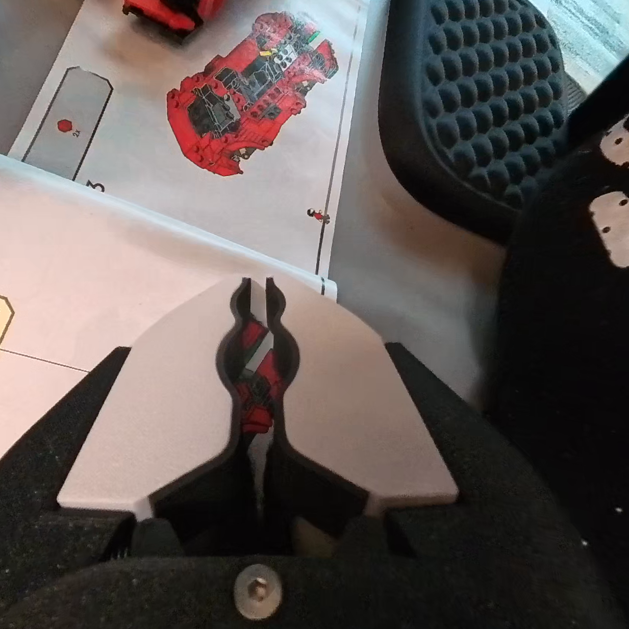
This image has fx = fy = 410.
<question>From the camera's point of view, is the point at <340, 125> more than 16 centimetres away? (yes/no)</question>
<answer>yes</answer>
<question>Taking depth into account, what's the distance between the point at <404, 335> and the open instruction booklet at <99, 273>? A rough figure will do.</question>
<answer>13 centimetres</answer>
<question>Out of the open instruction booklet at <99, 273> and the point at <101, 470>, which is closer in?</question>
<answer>the point at <101, 470></answer>
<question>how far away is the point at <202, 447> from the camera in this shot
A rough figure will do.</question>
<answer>7 centimetres</answer>
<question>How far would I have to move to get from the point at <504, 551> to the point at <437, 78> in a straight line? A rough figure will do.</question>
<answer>22 centimetres</answer>
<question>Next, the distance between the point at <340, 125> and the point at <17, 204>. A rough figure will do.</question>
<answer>15 centimetres</answer>
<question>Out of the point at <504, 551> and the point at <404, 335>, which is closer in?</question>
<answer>the point at <504, 551></answer>
